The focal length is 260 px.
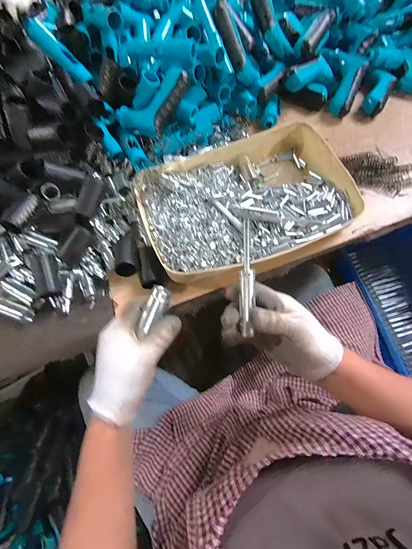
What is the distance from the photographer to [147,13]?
51.4cm

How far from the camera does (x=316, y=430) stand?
0.872ft

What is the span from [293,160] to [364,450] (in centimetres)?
45.4

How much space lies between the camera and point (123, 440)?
276 mm

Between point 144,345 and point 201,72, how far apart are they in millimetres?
480

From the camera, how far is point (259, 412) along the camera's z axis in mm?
448

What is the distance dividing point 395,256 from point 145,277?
2.569 feet

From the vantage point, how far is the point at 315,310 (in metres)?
0.506

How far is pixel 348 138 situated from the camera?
0.517m

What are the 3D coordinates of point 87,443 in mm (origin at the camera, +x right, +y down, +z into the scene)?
(-119, 170, 259)

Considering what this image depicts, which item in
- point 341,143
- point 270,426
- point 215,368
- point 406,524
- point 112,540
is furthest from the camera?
point 215,368

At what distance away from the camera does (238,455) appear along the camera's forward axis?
0.334 meters

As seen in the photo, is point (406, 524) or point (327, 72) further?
point (327, 72)

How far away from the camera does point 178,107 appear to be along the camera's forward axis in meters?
0.454

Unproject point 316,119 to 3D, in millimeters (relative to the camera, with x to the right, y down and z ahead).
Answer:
(233, -327, 542)

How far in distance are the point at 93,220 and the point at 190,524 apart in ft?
1.338

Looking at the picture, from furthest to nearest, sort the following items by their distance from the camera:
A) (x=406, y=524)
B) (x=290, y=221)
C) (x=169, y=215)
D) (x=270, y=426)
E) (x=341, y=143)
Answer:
(x=341, y=143) > (x=169, y=215) > (x=290, y=221) > (x=270, y=426) > (x=406, y=524)

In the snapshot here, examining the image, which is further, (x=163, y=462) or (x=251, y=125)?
(x=251, y=125)

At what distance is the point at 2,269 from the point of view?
421mm

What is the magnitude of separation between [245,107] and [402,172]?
1.050 feet

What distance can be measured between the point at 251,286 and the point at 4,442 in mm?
692

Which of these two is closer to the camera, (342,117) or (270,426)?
(270,426)

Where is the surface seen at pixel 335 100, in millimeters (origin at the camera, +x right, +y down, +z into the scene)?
(268, -360, 533)
